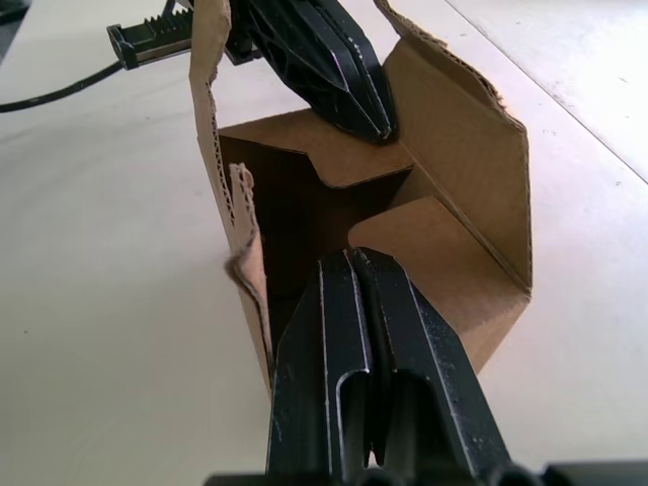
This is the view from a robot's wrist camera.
The camera is separated from the point at (508, 45) by 11.7 inches.
Seen from the camera, the point at (497, 54) lies at a depth of 11.4 inches.
The z-distance from the camera to the point at (544, 17) is 12.5 inches.
The camera's distance to the point at (286, 132) is greater than its distance to the point at (488, 301) by 1.7 inches.
